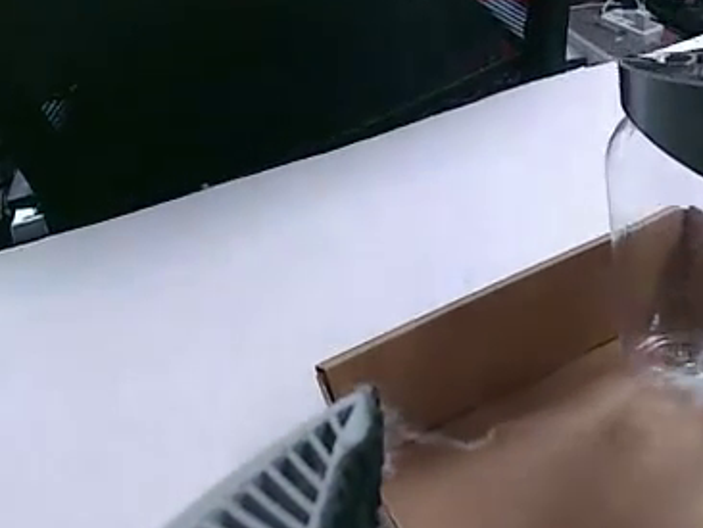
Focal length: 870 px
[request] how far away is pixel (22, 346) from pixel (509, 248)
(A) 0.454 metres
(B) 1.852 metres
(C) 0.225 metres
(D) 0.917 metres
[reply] (C) 0.225 metres
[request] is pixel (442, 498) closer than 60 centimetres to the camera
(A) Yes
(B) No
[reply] (A) Yes
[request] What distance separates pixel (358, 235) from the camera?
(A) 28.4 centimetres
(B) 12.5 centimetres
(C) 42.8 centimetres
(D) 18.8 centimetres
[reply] (C) 42.8 centimetres
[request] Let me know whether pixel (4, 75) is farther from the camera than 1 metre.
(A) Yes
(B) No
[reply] (B) No
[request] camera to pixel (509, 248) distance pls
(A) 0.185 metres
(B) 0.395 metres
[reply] (B) 0.395 metres
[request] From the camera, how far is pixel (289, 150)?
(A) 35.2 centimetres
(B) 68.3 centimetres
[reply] (B) 68.3 centimetres
